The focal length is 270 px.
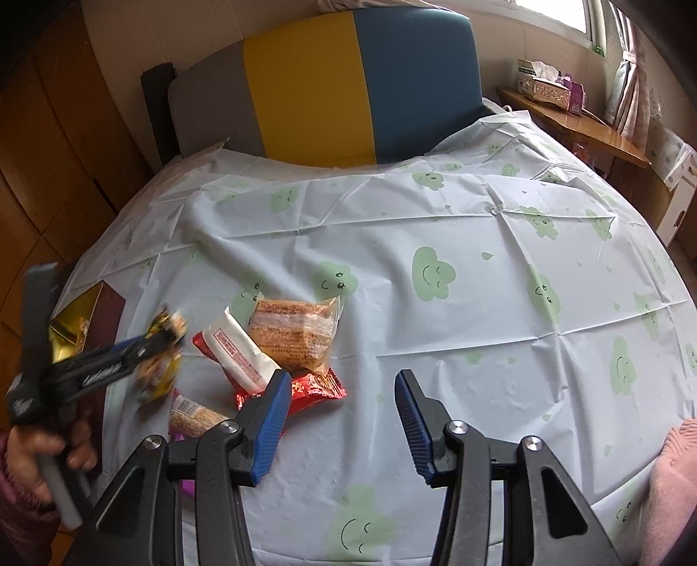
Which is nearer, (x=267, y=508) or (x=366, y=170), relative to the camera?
(x=267, y=508)

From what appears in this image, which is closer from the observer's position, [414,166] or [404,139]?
[414,166]

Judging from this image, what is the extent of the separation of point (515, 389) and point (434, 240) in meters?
0.171

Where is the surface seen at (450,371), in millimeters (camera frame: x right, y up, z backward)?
(84, -52, -192)

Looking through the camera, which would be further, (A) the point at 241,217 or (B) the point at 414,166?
(B) the point at 414,166

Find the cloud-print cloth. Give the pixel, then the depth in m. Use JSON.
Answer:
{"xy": [479, 270], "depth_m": 0.239}

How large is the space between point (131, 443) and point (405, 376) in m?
0.282

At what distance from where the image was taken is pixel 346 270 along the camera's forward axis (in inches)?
10.39

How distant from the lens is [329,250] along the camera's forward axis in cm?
28.4

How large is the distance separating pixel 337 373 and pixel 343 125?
78.5 centimetres

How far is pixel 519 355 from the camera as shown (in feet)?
0.604

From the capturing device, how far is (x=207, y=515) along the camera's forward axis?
0.041m

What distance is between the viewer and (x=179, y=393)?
213 millimetres

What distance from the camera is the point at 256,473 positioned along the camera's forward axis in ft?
0.203

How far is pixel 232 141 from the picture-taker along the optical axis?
0.758 meters

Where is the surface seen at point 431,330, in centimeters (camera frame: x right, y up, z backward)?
(7.4, -2.2, -21.5)

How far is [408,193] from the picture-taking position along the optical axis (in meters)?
0.321

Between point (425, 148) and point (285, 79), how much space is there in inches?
19.66
